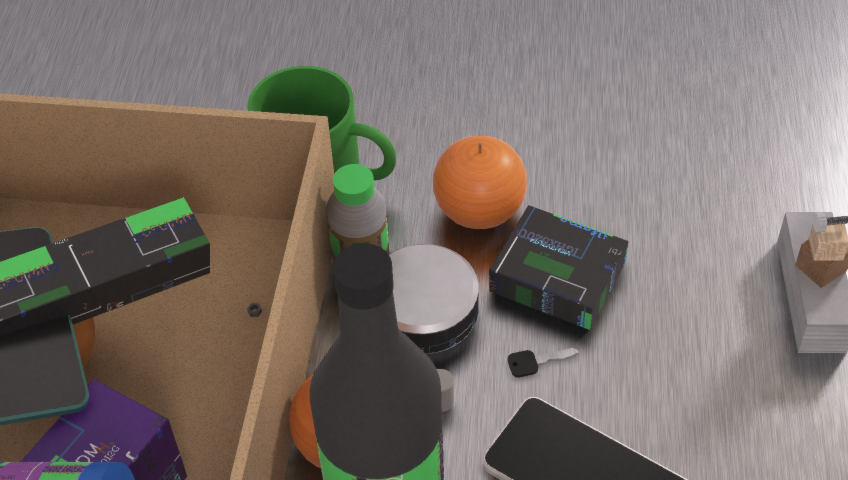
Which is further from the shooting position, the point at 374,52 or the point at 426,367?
the point at 374,52

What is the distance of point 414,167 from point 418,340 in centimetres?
19.5

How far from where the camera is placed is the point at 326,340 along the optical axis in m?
1.019

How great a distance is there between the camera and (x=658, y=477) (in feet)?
3.043

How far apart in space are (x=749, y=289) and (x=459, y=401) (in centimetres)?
24.8

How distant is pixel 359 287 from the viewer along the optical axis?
2.202ft

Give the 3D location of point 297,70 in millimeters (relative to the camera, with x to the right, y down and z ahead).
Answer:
(-103, -138, 1085)

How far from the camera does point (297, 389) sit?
0.968 metres

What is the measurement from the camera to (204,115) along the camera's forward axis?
3.306 feet

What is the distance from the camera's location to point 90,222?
1097mm

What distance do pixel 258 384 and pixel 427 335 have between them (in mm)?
173

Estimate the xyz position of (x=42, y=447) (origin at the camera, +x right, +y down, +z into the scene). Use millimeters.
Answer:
(-249, 136, 873)

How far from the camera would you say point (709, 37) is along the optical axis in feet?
4.010

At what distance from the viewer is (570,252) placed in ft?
3.382

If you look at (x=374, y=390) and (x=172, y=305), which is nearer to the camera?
(x=374, y=390)

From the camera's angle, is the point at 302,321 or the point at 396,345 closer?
the point at 396,345

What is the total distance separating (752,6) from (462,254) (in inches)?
15.79
